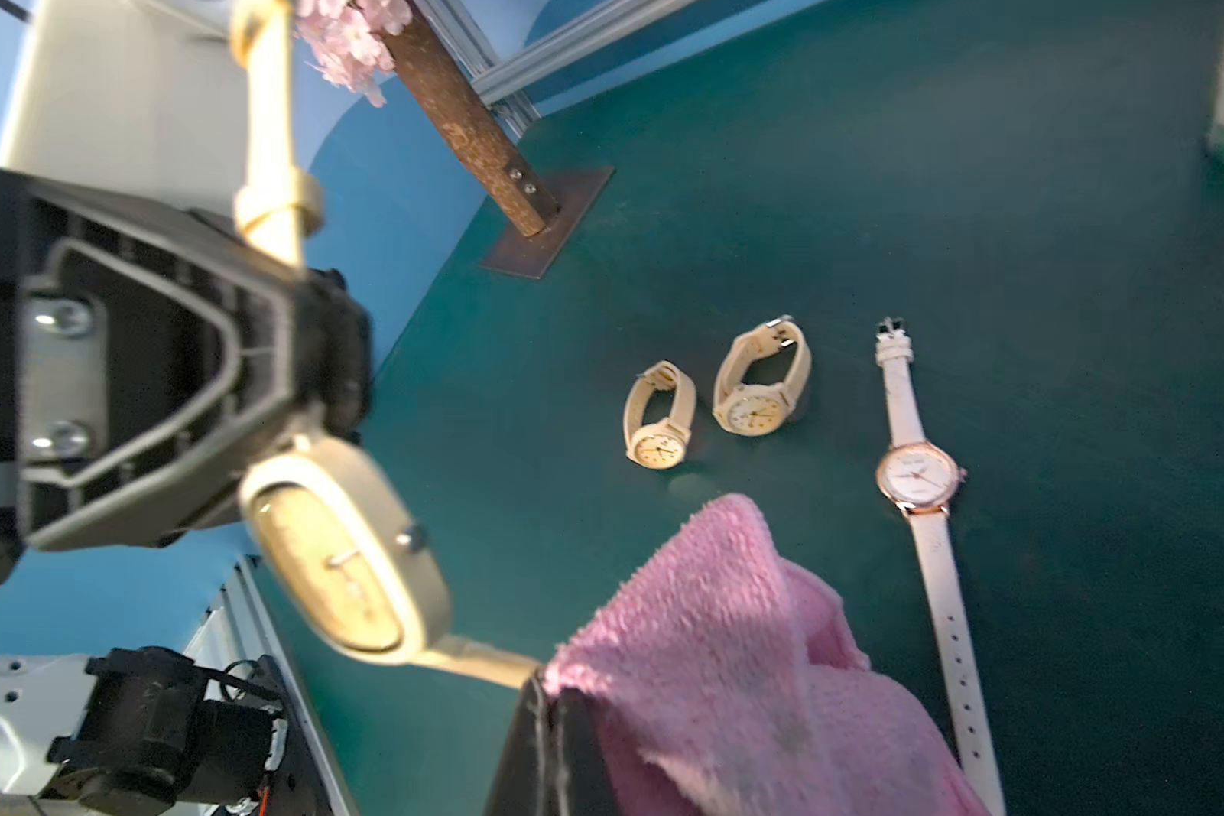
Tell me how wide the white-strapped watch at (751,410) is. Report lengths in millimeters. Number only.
50
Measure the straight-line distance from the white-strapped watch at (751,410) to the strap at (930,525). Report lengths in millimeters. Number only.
94
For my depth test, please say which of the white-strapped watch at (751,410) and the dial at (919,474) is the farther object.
white-strapped watch
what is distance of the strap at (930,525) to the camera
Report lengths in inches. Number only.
8.8
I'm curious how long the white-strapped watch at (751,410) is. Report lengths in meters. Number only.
0.075
